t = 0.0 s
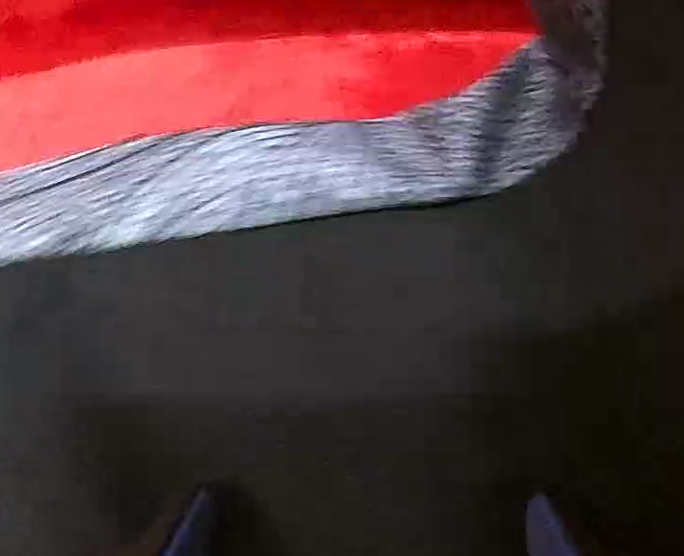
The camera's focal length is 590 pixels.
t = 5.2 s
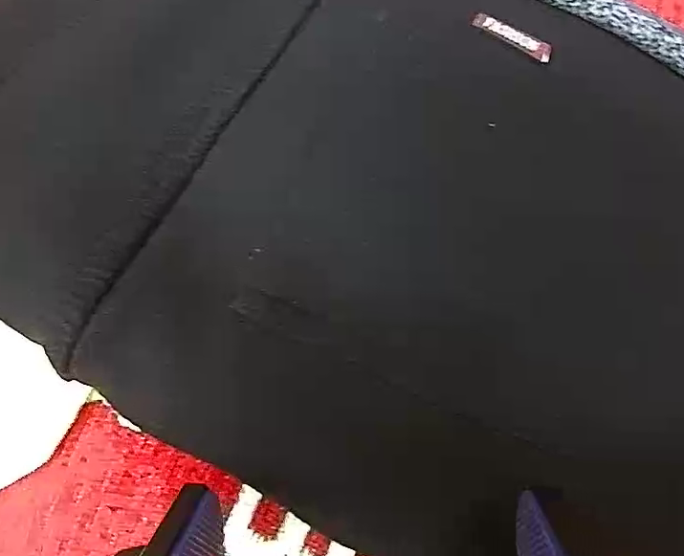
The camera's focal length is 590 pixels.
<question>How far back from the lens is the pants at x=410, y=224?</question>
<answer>138 millimeters</answer>
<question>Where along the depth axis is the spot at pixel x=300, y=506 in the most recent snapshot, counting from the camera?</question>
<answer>127 millimeters</answer>
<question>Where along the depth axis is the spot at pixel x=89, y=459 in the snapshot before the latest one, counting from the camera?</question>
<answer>121 millimeters</answer>
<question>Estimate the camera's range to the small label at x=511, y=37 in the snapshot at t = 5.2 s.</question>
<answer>150 millimeters</answer>
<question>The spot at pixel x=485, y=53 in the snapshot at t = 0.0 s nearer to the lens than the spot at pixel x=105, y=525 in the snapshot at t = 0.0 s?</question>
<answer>No</answer>
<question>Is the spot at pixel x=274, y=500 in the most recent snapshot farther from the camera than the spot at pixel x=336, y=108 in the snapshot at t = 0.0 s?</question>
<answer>No</answer>
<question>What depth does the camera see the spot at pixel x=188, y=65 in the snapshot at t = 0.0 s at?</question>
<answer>200 millimeters</answer>
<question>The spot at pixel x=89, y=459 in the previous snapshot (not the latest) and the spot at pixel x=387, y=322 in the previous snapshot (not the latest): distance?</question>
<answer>78 millimeters</answer>
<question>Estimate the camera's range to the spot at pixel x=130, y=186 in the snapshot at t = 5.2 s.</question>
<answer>128 millimeters</answer>
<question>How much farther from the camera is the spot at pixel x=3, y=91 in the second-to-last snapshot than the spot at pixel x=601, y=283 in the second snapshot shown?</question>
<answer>53 millimeters</answer>
